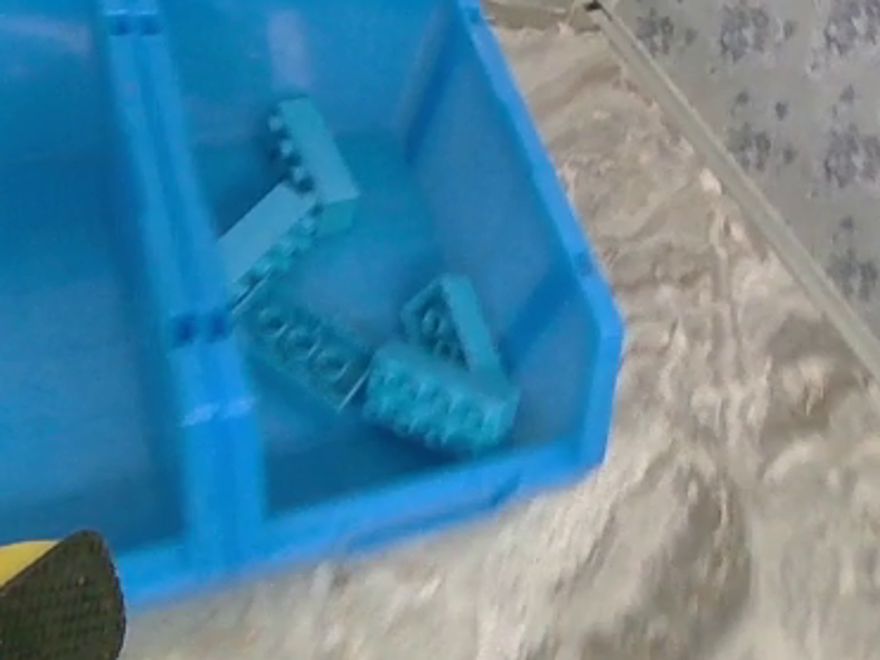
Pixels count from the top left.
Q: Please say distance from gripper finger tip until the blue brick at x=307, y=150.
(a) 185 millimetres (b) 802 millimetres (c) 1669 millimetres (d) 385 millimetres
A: (d)
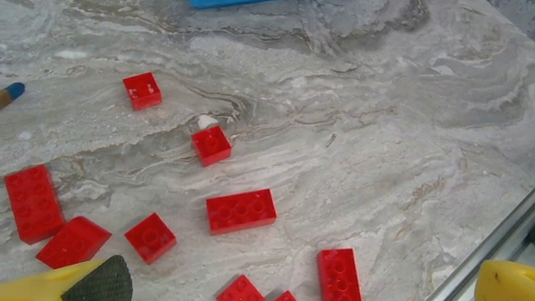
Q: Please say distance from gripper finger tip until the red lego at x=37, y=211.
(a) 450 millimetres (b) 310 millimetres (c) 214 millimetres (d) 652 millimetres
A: (b)
